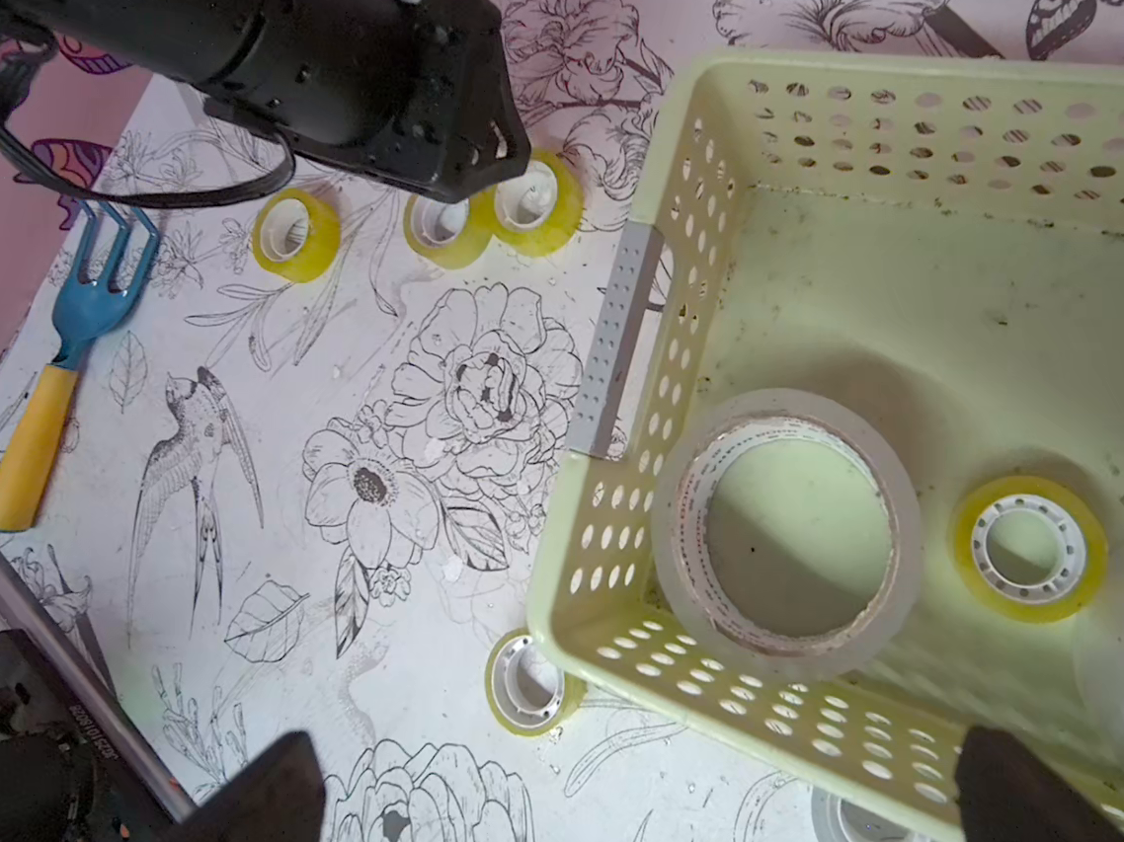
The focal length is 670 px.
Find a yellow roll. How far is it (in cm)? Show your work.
Location: (1045, 600)
Endpoints: (996, 610), (1059, 485)
Apparent size = √((1059 - 996)² + (610 - 485)²) = 140 px
Real size ≈ 4.7 cm
Depth = focal length · real size / apparent size = 670 · 4.7 / 140 = 22.5 cm
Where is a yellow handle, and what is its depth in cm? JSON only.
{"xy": [11, 506], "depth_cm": 42.1}
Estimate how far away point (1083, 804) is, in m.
0.08
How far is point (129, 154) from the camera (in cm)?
46.9
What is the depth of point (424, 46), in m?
0.21
